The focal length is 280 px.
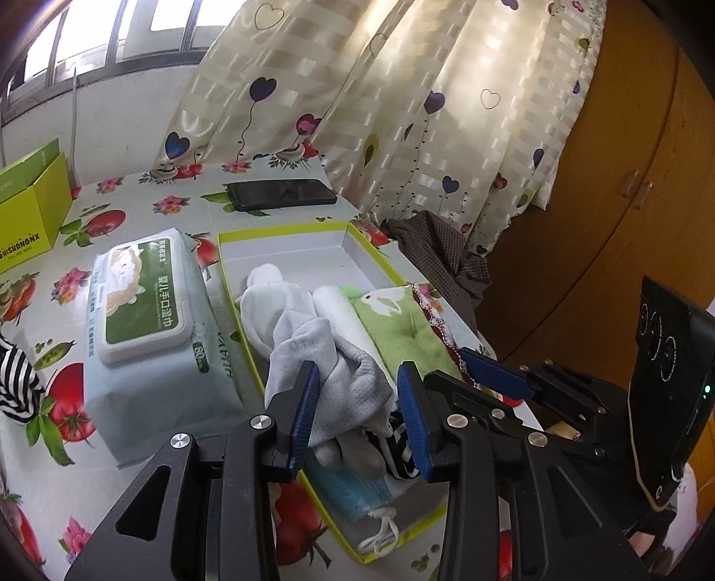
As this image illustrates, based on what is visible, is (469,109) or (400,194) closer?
(469,109)

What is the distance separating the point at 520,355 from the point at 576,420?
0.878m

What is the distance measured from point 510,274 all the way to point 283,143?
793 mm

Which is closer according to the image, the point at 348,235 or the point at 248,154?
the point at 348,235

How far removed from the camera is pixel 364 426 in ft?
0.406

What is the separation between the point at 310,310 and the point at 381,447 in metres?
0.097

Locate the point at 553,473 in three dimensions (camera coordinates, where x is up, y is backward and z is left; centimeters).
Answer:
(-4.9, -5.0, -5.5)

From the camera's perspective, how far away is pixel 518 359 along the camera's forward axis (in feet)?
2.814

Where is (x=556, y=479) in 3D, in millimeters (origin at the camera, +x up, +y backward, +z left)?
(-50, -48, -56)

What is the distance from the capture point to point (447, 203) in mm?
696

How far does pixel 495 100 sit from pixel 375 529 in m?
0.755

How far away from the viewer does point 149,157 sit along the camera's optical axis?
32.9cm

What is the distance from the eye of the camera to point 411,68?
36.2 centimetres

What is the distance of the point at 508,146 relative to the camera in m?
0.584

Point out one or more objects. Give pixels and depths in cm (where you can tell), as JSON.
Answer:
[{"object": "striped sock", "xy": [398, 456], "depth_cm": 13.2}, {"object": "lime-green carton", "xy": [27, 210]}, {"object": "blue face mask", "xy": [358, 492], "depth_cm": 12.8}, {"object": "black phone", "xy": [282, 195], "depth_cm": 37.4}]

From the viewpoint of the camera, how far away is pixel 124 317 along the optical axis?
0.374ft

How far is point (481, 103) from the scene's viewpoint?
46.9cm

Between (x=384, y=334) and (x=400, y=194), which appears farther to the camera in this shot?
(x=400, y=194)
